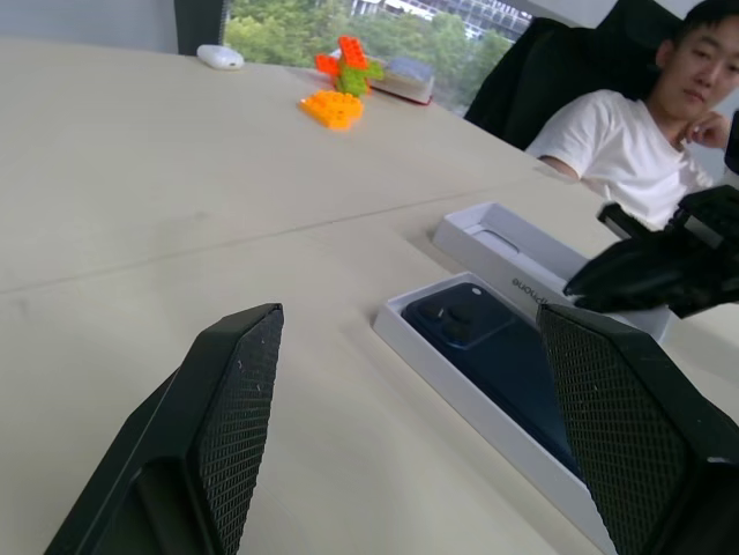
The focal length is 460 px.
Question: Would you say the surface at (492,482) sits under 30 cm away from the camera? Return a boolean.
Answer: True

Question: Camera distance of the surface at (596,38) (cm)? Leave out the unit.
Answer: 88.5

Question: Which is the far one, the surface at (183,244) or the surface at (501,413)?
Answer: surface at (183,244)

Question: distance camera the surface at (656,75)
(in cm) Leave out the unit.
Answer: 89.6

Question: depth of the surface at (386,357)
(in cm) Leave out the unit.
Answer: 24.4

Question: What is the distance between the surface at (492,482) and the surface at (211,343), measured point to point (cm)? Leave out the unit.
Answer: 17.1

